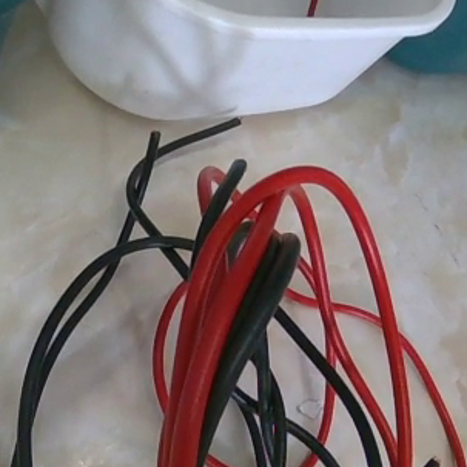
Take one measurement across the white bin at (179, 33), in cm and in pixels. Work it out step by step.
Real span ≈ 13.8 cm
Edges: (50, 22), (440, 22)
Span in the image = 440 − 50 = 390 px
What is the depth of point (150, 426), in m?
0.186
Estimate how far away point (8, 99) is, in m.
0.211
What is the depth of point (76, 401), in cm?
18.0
